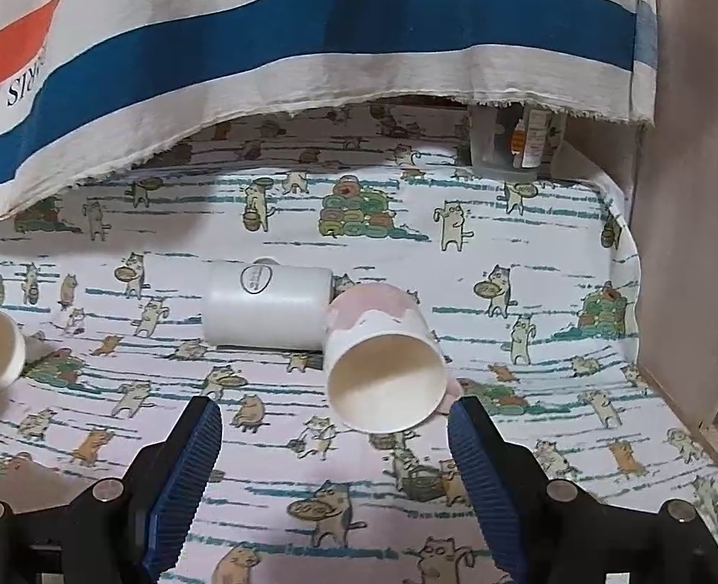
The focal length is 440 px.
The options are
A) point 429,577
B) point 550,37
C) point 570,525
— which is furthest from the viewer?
point 550,37

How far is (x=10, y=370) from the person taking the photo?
31.4 cm

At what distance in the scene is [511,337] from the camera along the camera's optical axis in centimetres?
43.2

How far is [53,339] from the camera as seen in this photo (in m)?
0.39

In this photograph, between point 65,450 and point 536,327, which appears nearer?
point 65,450

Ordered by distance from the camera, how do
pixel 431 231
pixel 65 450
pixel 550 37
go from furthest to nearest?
pixel 431 231 → pixel 550 37 → pixel 65 450

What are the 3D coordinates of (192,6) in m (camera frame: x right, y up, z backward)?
(-0.145, 0.256, -0.308)

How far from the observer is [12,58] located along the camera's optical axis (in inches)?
13.10

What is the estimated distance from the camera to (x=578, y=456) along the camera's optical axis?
275 millimetres

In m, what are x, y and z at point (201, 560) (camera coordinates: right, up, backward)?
(-0.083, -0.145, -0.192)

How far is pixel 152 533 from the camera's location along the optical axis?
6.1 cm

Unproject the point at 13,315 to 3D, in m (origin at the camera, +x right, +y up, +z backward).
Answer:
(-0.438, -0.030, -0.427)

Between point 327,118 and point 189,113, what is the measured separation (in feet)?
0.77

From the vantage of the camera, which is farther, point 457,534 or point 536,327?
point 536,327

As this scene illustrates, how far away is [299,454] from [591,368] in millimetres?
297

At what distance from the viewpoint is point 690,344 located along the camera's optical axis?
1.020ft

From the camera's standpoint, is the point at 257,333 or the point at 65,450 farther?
the point at 257,333

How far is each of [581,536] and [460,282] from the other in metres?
0.38

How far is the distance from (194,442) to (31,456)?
0.27 metres

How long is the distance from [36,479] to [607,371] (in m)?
0.50

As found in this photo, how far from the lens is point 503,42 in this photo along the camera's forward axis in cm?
31.6

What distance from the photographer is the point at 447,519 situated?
23.1 centimetres

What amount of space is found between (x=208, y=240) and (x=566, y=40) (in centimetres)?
40.6
